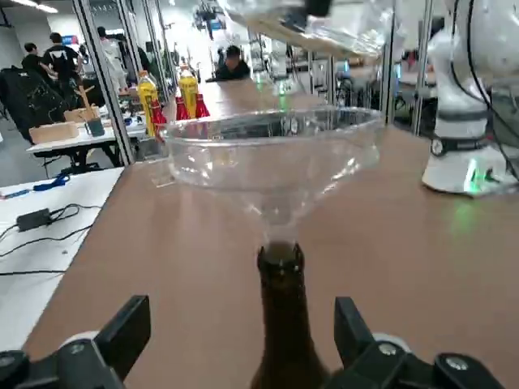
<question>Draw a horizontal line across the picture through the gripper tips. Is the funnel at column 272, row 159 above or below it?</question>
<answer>above</answer>
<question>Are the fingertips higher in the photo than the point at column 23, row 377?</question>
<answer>yes</answer>
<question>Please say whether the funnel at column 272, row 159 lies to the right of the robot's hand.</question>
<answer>yes</answer>
